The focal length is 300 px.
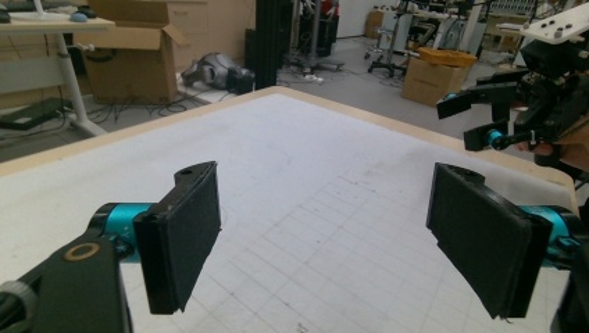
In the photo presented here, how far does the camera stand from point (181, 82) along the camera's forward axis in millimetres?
2541

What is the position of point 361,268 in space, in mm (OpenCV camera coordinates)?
(56, 85, 251)

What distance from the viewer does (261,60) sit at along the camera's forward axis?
141.6cm

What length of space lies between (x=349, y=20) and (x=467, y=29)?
78.76 inches

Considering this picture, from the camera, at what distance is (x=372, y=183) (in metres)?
0.363

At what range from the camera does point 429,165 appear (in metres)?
0.414

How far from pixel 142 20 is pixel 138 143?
2189 mm

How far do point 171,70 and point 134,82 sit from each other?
27.1cm

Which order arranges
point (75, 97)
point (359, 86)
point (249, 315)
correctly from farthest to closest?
point (359, 86)
point (75, 97)
point (249, 315)

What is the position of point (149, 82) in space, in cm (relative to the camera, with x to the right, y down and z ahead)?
(-103.4, -59.7, 213.2)

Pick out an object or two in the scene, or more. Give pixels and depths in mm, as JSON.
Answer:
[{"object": "white gridded mat", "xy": [306, 172], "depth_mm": 373}]

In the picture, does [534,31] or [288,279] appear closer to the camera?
[288,279]

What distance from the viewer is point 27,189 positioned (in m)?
0.303

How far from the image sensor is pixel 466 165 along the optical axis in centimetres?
42.3

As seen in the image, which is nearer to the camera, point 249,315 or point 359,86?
point 249,315

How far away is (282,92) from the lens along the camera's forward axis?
71.0cm

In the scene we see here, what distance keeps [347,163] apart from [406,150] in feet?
0.358

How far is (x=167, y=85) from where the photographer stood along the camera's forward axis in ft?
7.088
